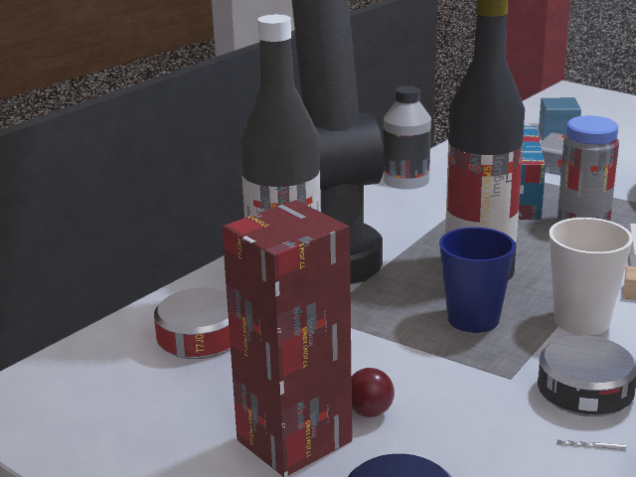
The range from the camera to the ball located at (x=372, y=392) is 0.91 m.
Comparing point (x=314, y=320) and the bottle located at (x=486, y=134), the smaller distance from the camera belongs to point (x=314, y=320).
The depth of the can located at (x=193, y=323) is 1.02 m.
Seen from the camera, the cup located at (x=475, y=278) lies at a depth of 1.02 m.
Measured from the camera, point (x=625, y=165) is 1.42 m away.
